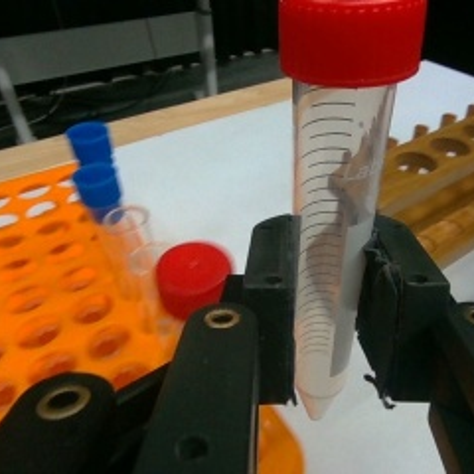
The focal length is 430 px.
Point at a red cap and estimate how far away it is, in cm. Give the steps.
Position in the image: (194, 265)
Edges: (160, 294), (225, 257)
Span in the image = √((225 − 160)² + (294 − 257)²) = 75 px
Real span ≈ 1.9 cm
Depth = focal length × real span / span in the image = 430 × 1.9 / 75 = 10.9 cm
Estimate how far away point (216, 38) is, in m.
2.207
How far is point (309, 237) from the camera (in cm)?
7.6
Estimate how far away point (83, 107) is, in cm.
186.4
